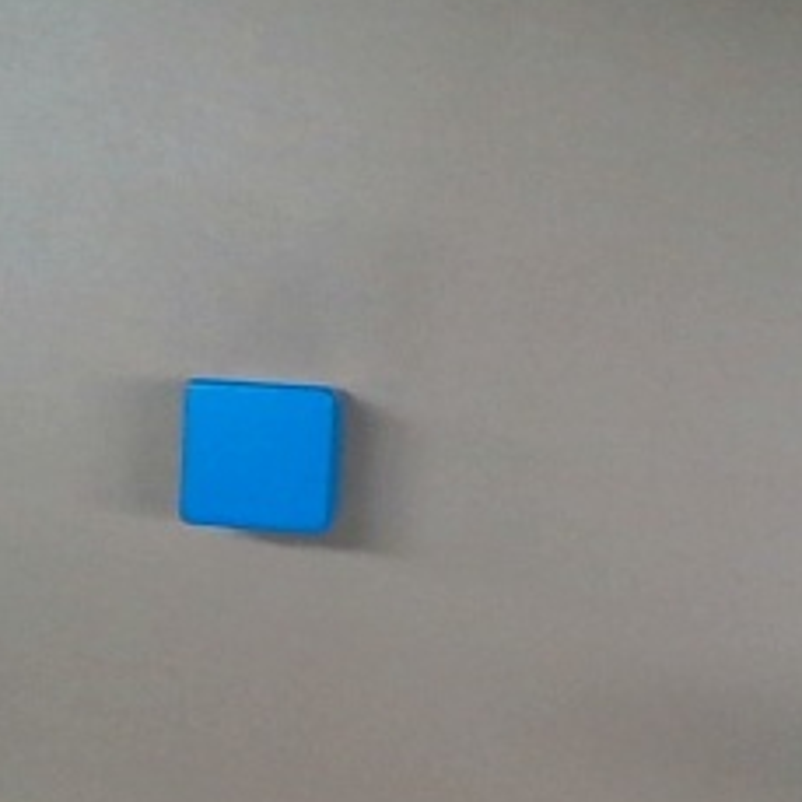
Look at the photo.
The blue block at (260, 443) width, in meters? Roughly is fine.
That'd be about 0.05 meters.

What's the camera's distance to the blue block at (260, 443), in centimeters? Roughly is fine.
Estimated at 45 centimeters.

